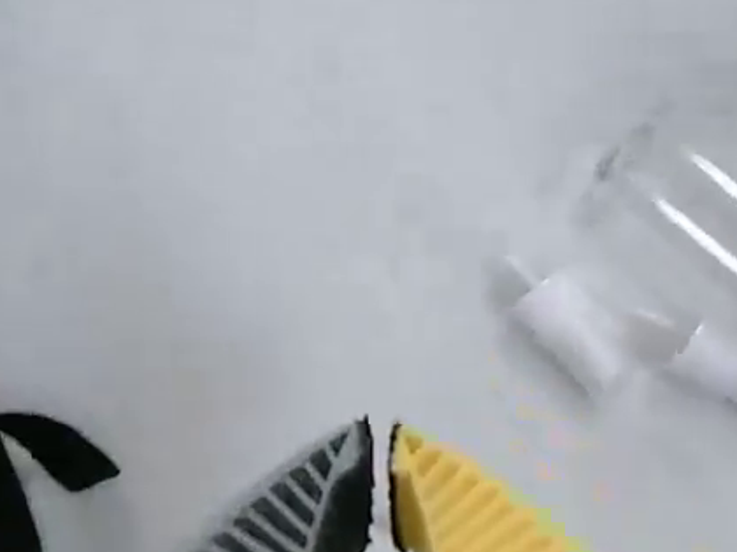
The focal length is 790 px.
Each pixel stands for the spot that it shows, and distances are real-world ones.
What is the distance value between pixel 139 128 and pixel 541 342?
0.196 m

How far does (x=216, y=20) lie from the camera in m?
0.342

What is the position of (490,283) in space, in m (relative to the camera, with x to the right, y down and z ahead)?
(0.043, 0.002, 0.278)

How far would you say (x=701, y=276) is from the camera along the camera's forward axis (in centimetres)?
25.1

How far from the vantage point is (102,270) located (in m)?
0.346

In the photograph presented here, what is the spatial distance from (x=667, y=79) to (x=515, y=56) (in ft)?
0.179

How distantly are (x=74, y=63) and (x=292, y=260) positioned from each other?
14.6cm

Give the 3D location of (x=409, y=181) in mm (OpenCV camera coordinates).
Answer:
(15, -35, 296)

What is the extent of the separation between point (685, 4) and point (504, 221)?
9.4cm

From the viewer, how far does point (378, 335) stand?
11.50 inches

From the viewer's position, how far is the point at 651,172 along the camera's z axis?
0.262 meters

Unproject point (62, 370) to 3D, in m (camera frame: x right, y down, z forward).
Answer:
(-0.130, 0.041, 0.348)

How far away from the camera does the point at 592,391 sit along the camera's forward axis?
260 millimetres

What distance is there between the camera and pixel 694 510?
9.57 inches

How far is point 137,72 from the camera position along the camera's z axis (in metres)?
0.355

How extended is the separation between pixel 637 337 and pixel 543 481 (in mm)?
58

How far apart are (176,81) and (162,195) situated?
0.049 metres

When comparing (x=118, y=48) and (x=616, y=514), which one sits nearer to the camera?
(x=616, y=514)

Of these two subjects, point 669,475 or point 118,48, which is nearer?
point 669,475

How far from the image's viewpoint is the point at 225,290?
0.321 metres
